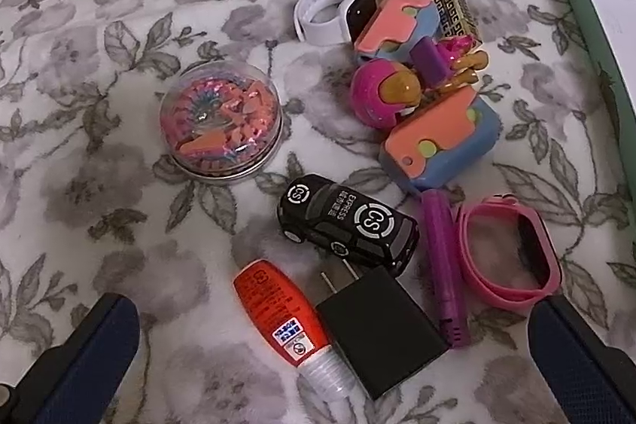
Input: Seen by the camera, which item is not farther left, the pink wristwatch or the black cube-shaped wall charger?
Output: The pink wristwatch.
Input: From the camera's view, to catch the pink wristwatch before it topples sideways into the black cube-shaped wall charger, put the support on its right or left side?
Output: Left.
